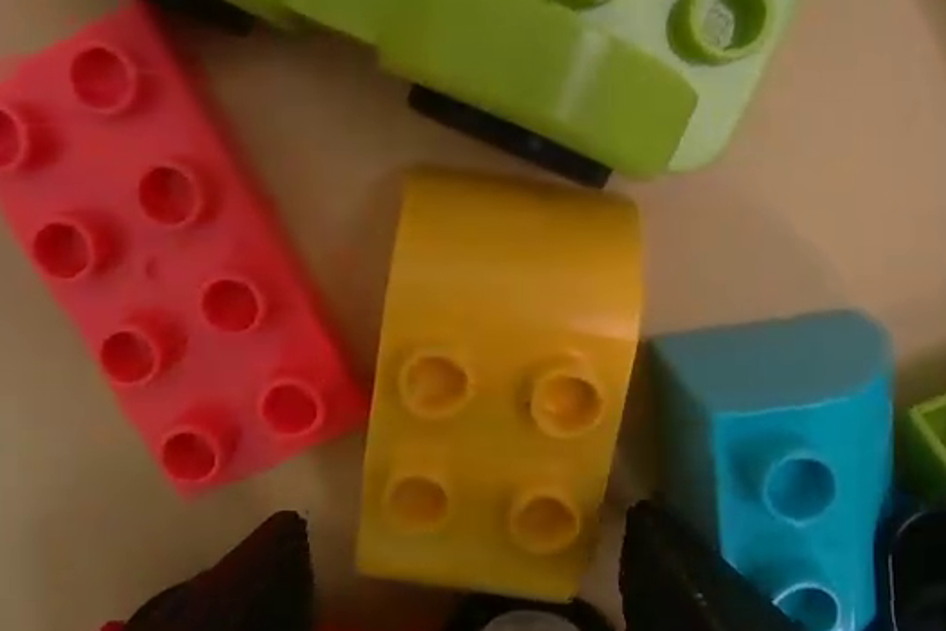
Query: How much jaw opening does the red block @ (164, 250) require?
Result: 1.3 inches
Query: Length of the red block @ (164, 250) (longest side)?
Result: 2.5 inches
